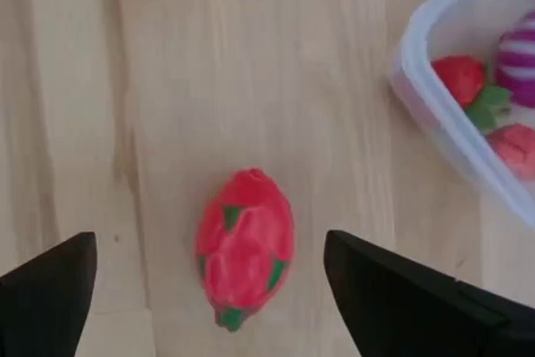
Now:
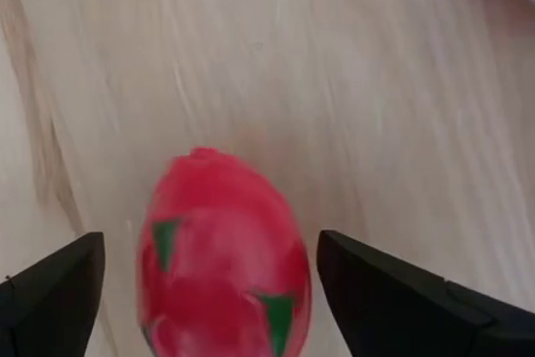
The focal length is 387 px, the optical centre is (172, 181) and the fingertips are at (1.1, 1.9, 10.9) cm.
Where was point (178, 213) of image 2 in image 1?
[240, 203]
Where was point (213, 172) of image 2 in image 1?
[262, 185]
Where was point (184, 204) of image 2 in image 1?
[244, 199]
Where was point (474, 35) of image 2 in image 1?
[382, 123]
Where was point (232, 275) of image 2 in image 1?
[262, 243]
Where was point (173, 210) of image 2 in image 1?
[237, 201]
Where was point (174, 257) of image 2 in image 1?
[236, 225]
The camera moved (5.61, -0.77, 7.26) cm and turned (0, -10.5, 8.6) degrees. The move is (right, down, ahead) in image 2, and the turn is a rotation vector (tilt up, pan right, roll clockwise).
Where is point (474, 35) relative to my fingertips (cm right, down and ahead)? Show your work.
Same point in image 1: (382, 123)
Lens distortion: small
Corrected for the turn = (382, 123) rotated by (0, 10.5, -8.6) degrees = (472, 75)
Shift in y = 75 - 35 = 40 px
Pixels from centre = 75 - 181 = -106 px
Depth = (focal length * move down - pixels from centre * move ahead) / shift = (387 * (-0.77) - (-106) * 7.26) / 40 = (-297.99 - (-769.56)) / 40 = 471.57 / 40 = 11.8 cm
Right of the camera ≈ 9.4 cm
Down from the camera ≈ -4.5 cm
From the fingertips = (right, down, depth) - fingertips = (9.4, -4.5, 11.8) - (1.1, 1.9, 10.9) = (8.3, -6.4, 0.9) cm
If I closed now, would that point be between the fingertips? no
